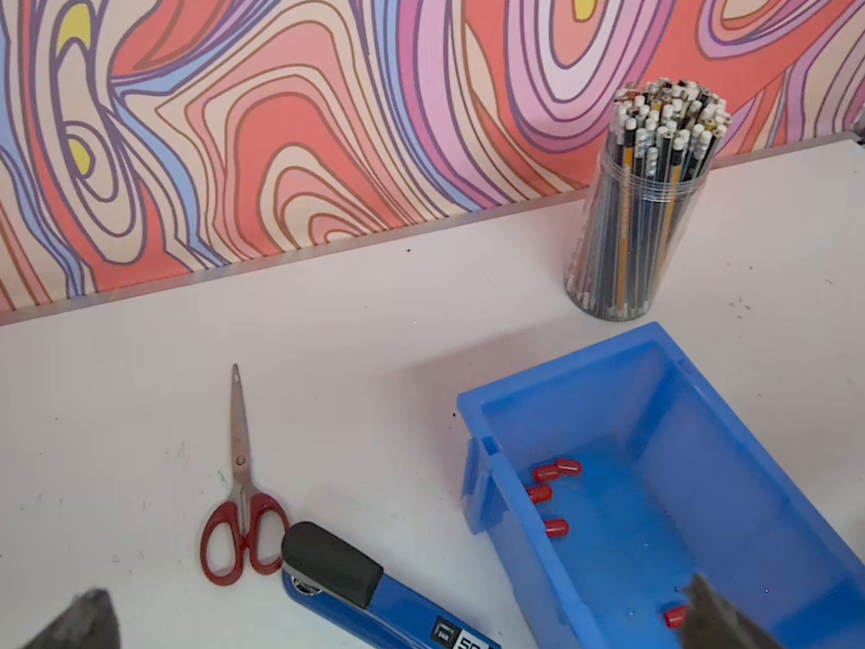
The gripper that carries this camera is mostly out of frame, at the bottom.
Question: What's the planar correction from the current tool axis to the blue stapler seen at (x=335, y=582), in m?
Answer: The gripper should go 0.034 metres to the left and 0.206 metres down.

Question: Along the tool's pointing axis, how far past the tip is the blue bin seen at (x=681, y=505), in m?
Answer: About 0.236 metres, forward only.

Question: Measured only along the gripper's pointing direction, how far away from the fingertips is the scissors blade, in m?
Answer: Estimated 0.324 metres.

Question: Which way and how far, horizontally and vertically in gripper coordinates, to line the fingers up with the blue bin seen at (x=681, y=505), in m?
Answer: The sideways and vertical offset from the gripper's axis to the blue bin seen at (x=681, y=505) is 0.205 metres to the right and 0.215 metres down.

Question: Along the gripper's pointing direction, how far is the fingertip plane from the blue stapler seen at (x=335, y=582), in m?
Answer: Close to 0.170 metres.

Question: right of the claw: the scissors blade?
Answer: no

